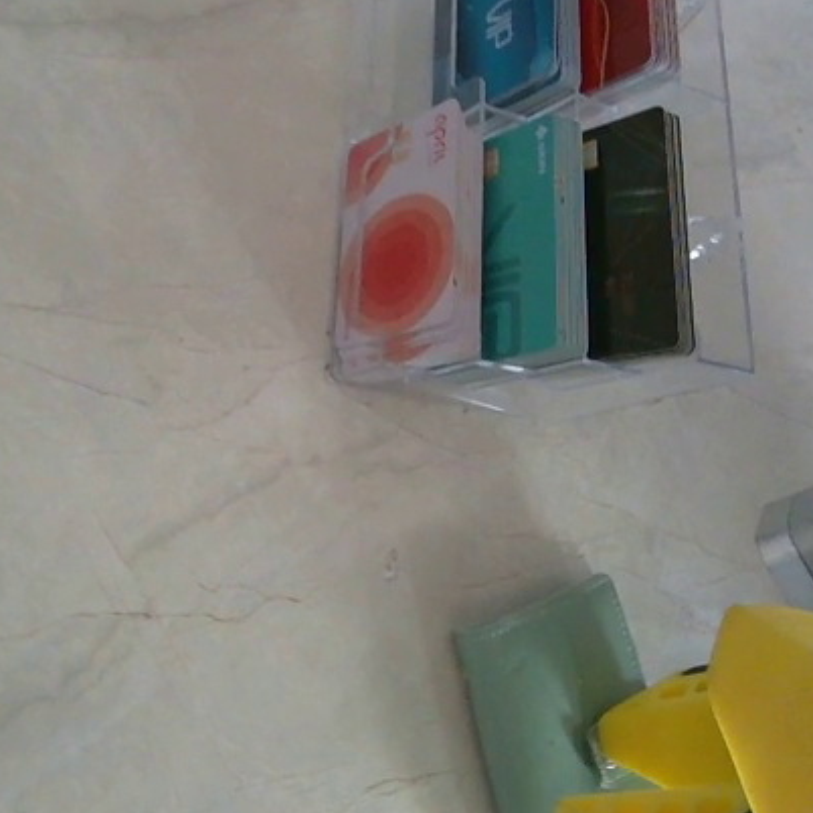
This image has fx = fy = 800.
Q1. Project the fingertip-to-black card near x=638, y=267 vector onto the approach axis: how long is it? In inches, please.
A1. 6.7

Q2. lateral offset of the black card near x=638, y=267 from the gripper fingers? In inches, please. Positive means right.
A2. 4.1

